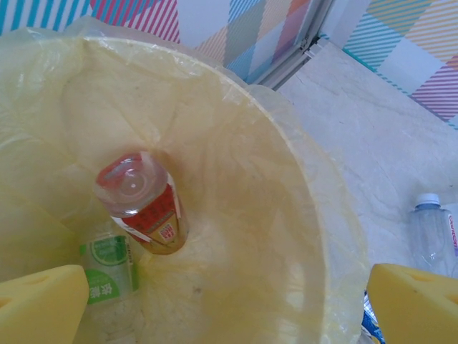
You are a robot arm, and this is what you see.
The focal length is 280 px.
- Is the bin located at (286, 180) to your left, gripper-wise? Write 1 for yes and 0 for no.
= 0
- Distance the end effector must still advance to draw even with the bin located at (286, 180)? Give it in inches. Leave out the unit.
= 3.3
